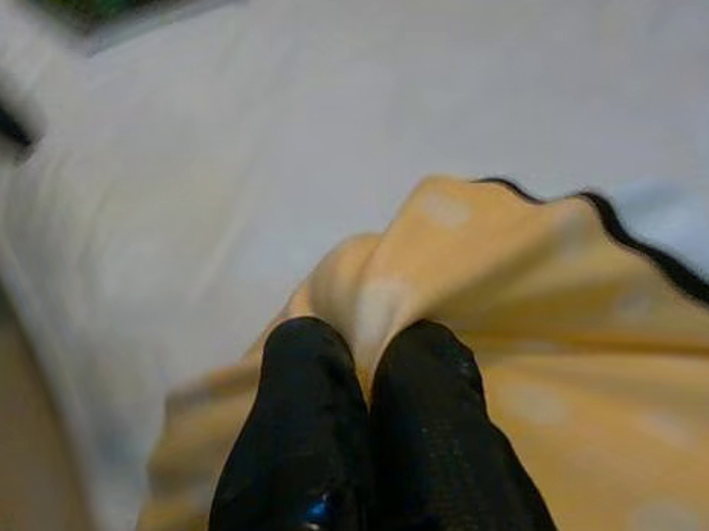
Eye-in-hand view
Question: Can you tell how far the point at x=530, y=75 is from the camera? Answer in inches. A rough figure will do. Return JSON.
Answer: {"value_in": 22}

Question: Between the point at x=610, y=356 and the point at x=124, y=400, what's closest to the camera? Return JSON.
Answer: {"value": "point at x=610, y=356"}

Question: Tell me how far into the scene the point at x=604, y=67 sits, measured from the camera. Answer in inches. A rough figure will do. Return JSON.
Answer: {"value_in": 23}

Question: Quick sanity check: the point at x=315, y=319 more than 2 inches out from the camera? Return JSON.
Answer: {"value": true}

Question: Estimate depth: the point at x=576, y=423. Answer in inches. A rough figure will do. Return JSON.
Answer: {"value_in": 5}

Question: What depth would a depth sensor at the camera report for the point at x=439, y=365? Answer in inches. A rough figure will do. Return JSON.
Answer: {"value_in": 3}

